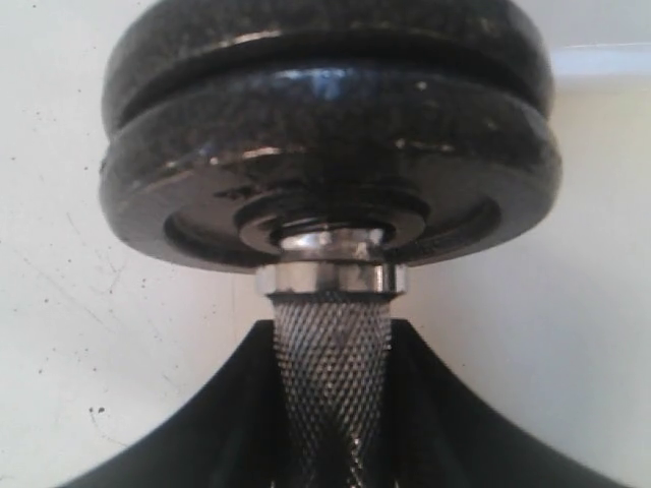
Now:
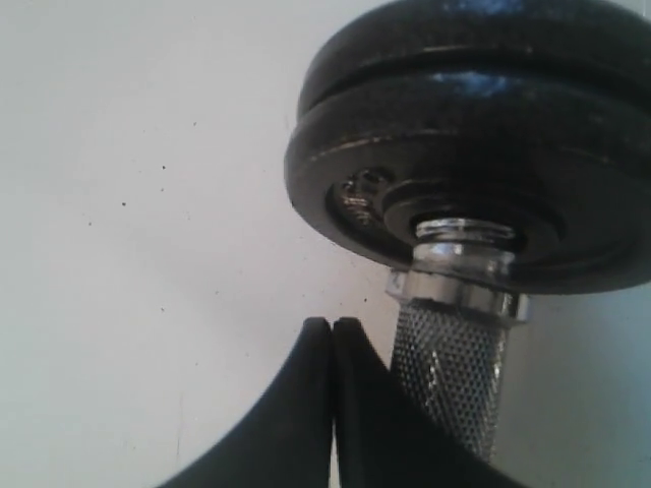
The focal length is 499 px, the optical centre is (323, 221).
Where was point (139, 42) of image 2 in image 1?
out of view
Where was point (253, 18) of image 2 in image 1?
out of view
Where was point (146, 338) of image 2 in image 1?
out of view
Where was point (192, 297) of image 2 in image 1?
out of view
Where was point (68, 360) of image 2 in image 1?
out of view
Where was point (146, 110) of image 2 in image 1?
out of view
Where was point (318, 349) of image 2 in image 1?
on the gripper
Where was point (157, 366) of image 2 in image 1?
out of view
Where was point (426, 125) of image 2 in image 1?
moved
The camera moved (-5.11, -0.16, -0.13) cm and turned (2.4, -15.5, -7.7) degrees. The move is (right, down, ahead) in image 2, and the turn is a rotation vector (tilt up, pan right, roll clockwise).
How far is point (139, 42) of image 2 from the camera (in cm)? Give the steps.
Match in image 1: out of view, so can't triangulate
Estimated depth ≈ 21.3 cm
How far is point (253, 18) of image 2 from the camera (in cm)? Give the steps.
Match in image 1: out of view, so can't triangulate
Estimated depth ≈ 20.6 cm
